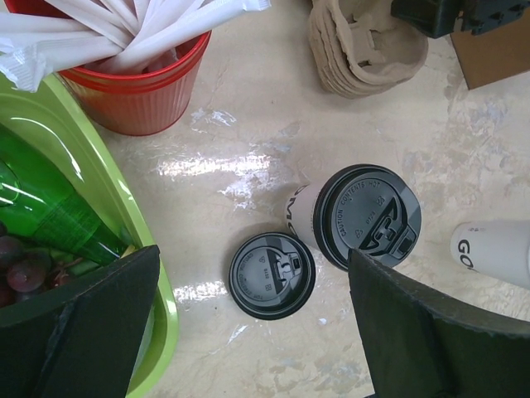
fingertips to the lid at x=273, y=271 = 20.2cm
end effector to the cup at x=492, y=248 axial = 12.6cm
lateral correction for the cup at x=492, y=248 = 26.9cm right
